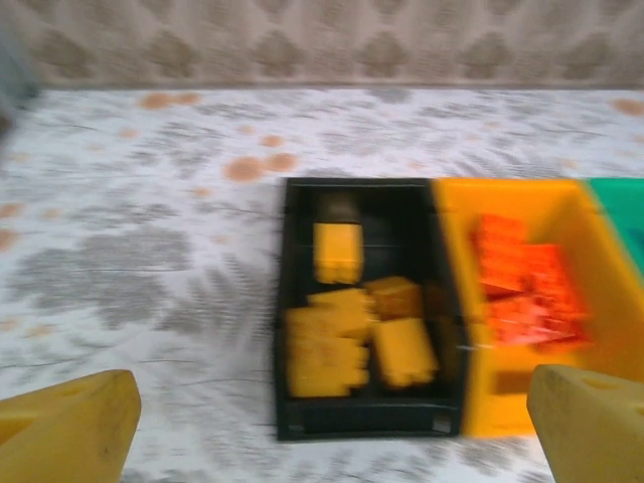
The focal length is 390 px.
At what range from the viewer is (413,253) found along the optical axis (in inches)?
13.20

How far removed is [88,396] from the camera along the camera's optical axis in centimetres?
7.6

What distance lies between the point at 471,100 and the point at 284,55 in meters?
0.256

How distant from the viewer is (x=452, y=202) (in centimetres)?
29.3

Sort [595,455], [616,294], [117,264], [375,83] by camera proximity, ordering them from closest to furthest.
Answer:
[595,455]
[616,294]
[117,264]
[375,83]

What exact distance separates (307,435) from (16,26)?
595 millimetres

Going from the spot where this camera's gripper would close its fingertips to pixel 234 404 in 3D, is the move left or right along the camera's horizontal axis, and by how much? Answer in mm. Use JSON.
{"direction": "left", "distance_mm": 67}

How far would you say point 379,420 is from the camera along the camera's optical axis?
0.240m

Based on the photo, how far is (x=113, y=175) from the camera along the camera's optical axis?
41.8 cm

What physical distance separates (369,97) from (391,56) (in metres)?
0.073

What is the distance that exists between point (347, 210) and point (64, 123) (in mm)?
384

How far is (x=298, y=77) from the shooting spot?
55.1 cm

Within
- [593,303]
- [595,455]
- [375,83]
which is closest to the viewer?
[595,455]

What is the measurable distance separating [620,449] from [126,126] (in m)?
0.526

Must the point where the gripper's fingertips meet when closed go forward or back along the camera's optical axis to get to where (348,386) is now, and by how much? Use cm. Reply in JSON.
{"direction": "forward", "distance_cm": 16.4}

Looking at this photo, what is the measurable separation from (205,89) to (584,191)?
47.2 cm

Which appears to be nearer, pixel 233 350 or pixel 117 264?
pixel 233 350

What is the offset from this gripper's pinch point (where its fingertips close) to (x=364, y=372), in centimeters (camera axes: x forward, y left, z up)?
(18.2, -2.6, -5.8)

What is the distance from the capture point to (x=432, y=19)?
49.0 centimetres

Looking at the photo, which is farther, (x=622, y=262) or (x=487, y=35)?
(x=487, y=35)

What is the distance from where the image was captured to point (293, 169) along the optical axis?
1.399ft

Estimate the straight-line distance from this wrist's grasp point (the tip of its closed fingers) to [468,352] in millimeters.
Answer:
158

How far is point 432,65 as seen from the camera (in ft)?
1.770

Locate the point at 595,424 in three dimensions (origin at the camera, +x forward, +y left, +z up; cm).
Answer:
(7.2, -5.0, -3.4)

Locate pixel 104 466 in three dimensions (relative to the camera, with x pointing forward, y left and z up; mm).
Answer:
(81, 46, -47)

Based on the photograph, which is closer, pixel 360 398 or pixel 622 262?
pixel 360 398

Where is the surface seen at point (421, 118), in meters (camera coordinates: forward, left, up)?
(0.485, -0.119, 0.154)
